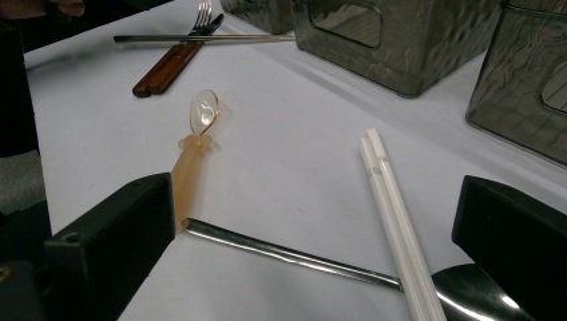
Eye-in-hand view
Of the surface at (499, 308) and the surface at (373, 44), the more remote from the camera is the surface at (373, 44).
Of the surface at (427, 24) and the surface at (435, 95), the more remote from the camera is the surface at (435, 95).
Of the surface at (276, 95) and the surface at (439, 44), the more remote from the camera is the surface at (276, 95).
